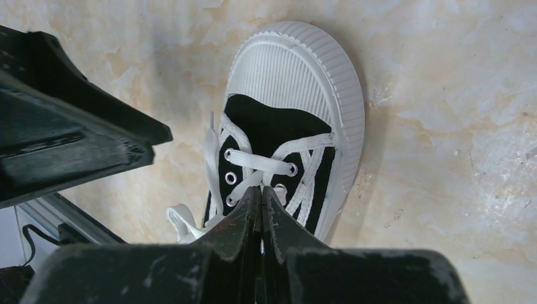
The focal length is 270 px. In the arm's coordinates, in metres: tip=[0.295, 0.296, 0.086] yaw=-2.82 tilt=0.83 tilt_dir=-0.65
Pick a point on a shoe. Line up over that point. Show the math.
Shoe: at (284, 145)
Where the gripper would land: (282, 179)
Offset right in the image ≈ 0.001 m
Offset up in the image ≈ 0.022 m
Image right, in the arm's axes = (cos(yaw), sin(yaw)) = (cos(-2.82), sin(-2.82)) = (-0.949, -0.316)
Image up, in the arm's axes = (-sin(yaw), cos(yaw)) = (0.316, -0.949)
Move = offset right × image right + offset up × image up = 0.001 × (-0.949, -0.316) + 0.022 × (0.316, -0.949) = (0.006, -0.021) m
Goal = tip + move = (0.295, 0.296) + (0.006, -0.021) = (0.301, 0.275) m
Length of the move = √(0.006² + (-0.021)²) = 0.022 m
Lined up to begin with (within 0.02 m)? 0.022 ≥ 0.02, so no
